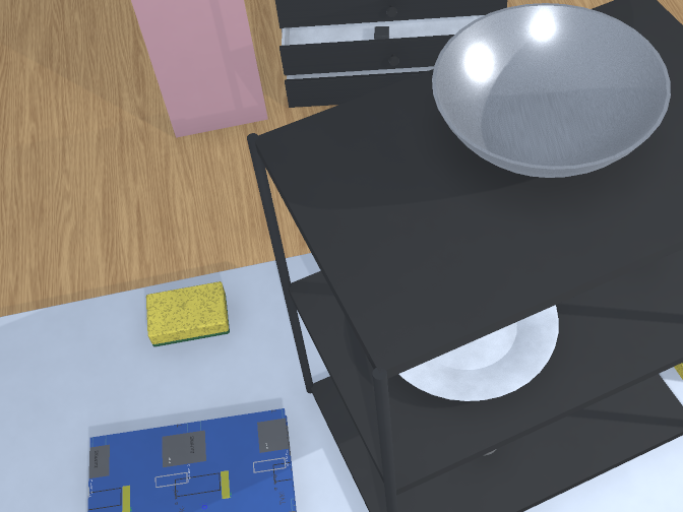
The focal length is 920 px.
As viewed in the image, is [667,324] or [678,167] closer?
[678,167]

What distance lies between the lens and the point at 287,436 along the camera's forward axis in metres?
1.15

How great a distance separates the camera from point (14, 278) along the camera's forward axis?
2.34 meters

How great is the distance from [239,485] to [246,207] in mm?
1370

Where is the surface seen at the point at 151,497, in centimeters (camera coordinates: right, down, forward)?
(-22.9, 29.2, 111.5)

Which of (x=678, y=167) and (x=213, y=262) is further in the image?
(x=213, y=262)

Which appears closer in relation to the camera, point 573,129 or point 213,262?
point 573,129

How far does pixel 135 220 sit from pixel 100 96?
0.50 metres

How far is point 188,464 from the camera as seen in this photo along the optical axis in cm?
113.5

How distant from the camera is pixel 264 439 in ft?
3.76

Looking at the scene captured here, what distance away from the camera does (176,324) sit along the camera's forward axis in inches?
48.98

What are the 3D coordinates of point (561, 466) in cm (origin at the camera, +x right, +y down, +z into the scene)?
(26.3, 25.2, 110.7)

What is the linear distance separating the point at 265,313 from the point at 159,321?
14.6 cm

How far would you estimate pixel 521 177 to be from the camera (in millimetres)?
762

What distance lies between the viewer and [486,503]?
1088mm

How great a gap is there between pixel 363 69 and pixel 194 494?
5.321 ft

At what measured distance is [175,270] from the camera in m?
2.32
